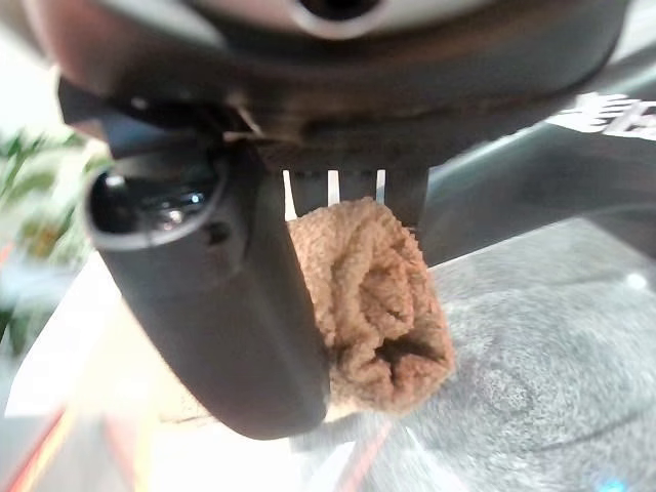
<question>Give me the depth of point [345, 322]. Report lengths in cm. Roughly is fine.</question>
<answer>8</answer>
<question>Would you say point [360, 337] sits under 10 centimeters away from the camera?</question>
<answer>Yes.</answer>
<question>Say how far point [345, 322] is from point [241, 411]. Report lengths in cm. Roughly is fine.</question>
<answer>4</answer>
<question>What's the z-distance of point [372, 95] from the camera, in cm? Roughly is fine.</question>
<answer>5</answer>
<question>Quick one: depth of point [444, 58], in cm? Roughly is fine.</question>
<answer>4</answer>
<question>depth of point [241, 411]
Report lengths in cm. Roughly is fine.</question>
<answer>8</answer>
